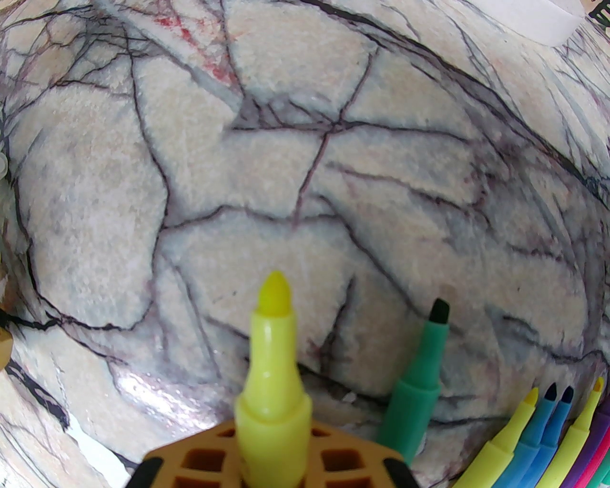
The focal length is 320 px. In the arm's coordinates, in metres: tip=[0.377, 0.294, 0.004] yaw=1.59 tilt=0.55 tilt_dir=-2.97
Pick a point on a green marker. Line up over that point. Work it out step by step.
Green marker: at (419, 376)
Going straight down, the gripper lands at: (282, 406)
Error right in the picture ~ 0.041 m
Error up in the picture ~ 0.010 m
Picture right, in the arm's axes = (cos(yaw), sin(yaw)) = (cos(1.59), sin(1.59)) = (-0.019, 1.000)
Picture up, in the arm's axes = (-sin(yaw), cos(yaw)) = (-1.000, -0.019)
Move = error right * picture right + error up * picture up = 0.041 * (-0.019, 1.000) + 0.010 * (-1.000, -0.019) = (-0.011, 0.041) m
Target = tip + move = (0.377, 0.294) + (-0.011, 0.041) = (0.366, 0.335) m
Length of the move = sqrt((-0.011)**2 + 0.041**2) = 0.042 m
Lined up already (within 0.02 m)? 0.042 >= 0.02, so no
